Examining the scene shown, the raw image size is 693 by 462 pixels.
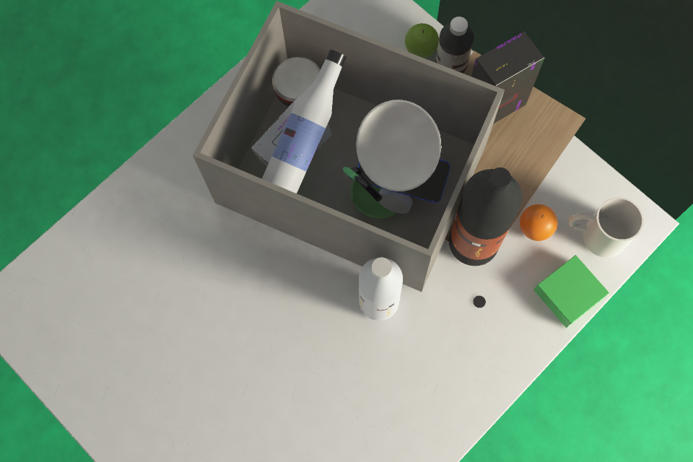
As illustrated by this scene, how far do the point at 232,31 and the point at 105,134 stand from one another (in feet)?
1.521

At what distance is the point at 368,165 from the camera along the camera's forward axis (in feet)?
4.715

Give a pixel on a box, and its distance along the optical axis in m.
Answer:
[571,291], 1.475 m

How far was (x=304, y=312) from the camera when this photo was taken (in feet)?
4.950

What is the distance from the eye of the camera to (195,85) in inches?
96.86

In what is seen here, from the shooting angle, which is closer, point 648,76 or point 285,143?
point 285,143

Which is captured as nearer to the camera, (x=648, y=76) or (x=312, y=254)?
(x=312, y=254)

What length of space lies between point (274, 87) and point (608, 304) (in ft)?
3.863

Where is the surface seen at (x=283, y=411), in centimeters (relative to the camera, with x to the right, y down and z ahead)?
(-10.5, 29.9, 145.9)

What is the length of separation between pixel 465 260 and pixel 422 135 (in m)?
0.240

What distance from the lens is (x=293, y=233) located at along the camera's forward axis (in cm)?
153.0

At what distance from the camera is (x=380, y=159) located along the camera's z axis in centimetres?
144.9

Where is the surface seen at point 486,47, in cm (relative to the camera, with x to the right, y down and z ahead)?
(36.2, -47.4, 227.0)

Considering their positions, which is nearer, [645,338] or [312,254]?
[312,254]

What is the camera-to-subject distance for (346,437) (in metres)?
1.444

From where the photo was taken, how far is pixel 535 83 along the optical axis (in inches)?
87.18

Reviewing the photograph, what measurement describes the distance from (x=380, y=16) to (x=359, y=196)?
1.225 ft

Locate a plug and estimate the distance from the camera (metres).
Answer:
(354,176), 1.415 metres

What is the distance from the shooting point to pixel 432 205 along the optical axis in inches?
61.46
